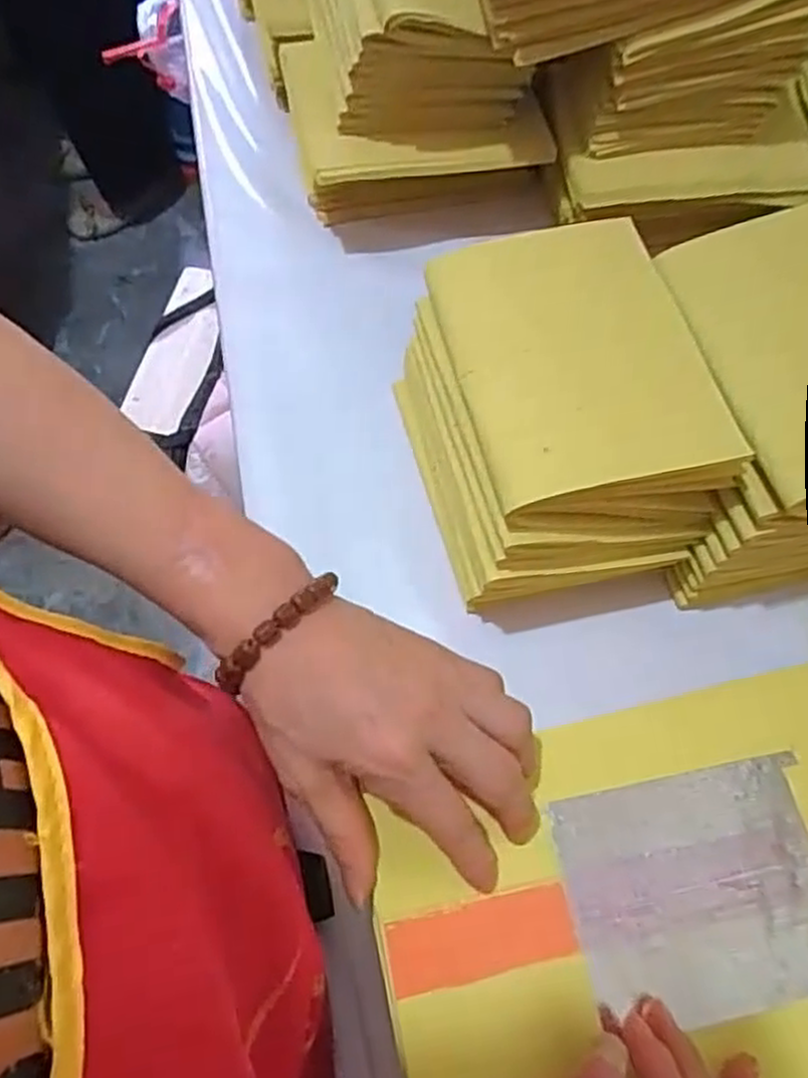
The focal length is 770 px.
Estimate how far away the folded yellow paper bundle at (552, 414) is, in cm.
41.3
